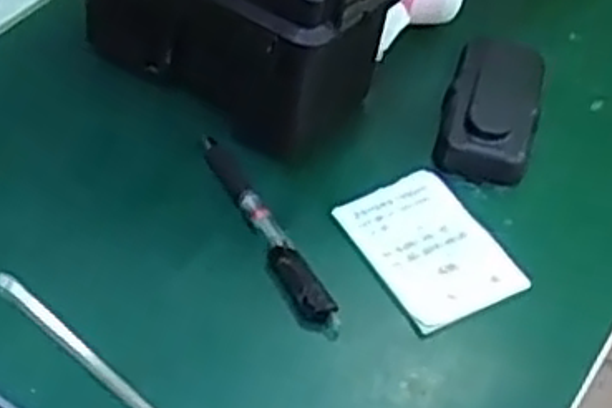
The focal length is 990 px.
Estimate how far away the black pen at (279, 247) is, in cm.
52.3
